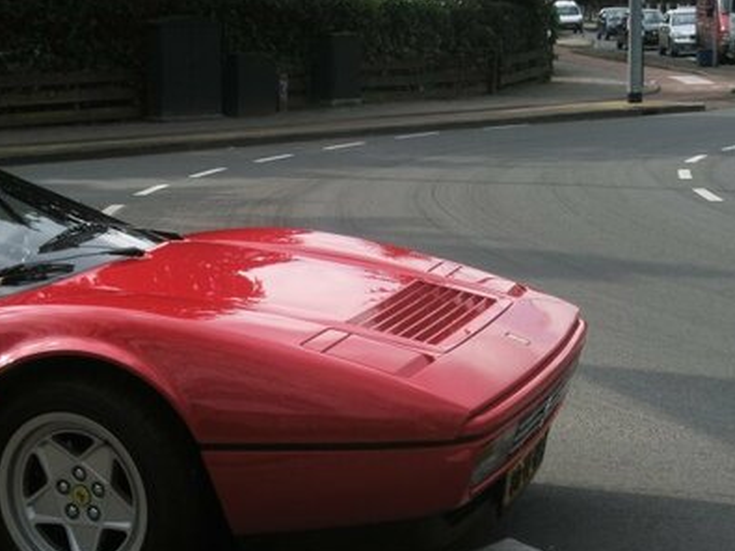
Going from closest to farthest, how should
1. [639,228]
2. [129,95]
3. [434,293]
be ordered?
1. [434,293]
2. [639,228]
3. [129,95]

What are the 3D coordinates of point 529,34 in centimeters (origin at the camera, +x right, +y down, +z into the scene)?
(383, -571, 3840)

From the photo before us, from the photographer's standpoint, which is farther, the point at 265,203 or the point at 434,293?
the point at 265,203

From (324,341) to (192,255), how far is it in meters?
1.07

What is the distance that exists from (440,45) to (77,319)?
1183 inches

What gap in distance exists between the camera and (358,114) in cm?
2892

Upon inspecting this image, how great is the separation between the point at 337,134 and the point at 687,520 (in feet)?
66.8

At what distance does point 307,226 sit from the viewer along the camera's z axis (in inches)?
513

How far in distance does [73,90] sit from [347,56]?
232 inches

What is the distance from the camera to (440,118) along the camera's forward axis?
89.8ft

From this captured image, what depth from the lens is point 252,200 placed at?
50.6 feet

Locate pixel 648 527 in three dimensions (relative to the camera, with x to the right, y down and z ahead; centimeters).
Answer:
(89, 80, 509)

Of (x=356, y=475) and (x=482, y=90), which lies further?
(x=482, y=90)

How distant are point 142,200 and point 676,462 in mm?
10489

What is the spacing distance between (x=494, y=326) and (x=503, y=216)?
361 inches

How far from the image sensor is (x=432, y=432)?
403 centimetres

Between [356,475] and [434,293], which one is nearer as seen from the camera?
[356,475]

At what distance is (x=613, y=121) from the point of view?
2756 cm

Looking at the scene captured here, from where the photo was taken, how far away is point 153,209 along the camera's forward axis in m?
14.8

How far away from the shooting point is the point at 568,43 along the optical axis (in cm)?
7327

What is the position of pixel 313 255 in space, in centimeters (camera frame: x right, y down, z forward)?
(-18, -7, 534)

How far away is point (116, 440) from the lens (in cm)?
421

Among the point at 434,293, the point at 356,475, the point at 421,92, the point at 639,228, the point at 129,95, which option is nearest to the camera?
the point at 356,475
